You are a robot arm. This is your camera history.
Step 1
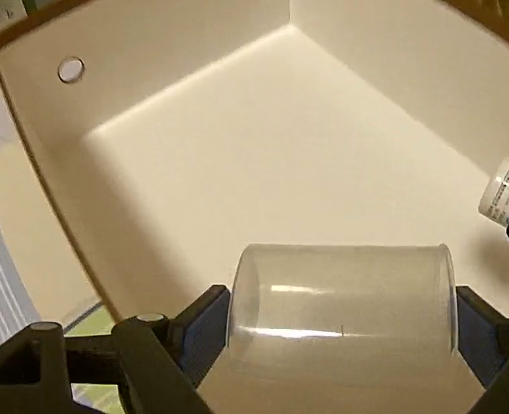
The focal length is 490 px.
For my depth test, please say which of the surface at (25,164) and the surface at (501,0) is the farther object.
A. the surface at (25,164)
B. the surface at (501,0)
B.
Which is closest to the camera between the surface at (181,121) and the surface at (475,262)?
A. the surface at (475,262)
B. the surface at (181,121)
A.
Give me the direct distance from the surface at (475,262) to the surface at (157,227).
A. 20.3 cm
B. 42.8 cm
A.
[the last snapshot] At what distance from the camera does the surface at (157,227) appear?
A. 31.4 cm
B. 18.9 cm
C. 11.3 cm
A.
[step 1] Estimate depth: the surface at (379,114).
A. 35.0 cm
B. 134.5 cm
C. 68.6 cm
A.
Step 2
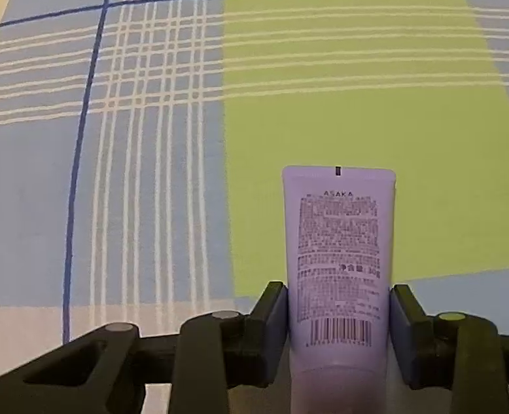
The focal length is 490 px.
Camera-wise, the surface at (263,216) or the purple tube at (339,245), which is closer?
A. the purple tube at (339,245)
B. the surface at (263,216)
A.
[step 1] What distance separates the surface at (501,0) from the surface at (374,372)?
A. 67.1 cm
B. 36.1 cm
A.
